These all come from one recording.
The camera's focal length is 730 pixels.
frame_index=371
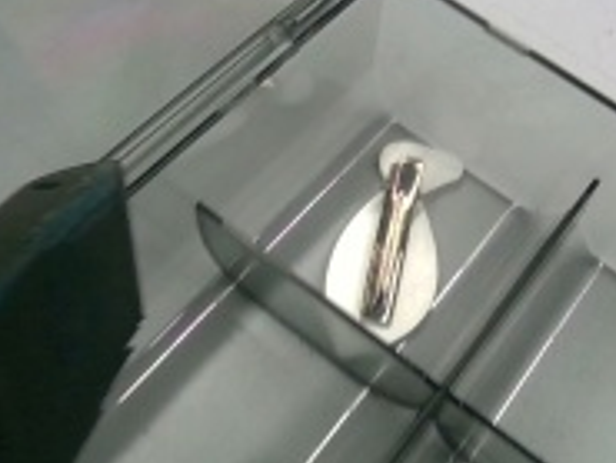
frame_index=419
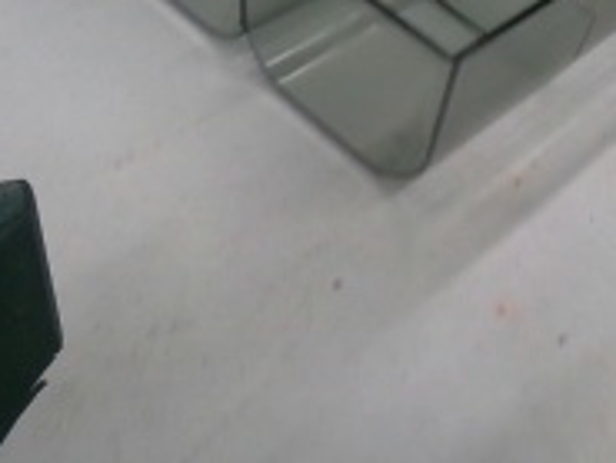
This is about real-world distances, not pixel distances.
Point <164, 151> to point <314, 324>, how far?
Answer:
Around 2 inches, point to point.
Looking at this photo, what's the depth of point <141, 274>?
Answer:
6 inches, roughly.
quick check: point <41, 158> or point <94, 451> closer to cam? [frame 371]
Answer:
Point <94, 451> is closest.
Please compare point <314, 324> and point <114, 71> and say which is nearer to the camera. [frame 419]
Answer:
Point <314, 324> is nearer the lens.
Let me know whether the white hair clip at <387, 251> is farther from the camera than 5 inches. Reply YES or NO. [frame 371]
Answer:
YES
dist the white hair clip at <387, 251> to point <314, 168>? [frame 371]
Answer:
I get 1 inch.
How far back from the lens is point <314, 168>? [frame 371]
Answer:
Close to 7 inches.
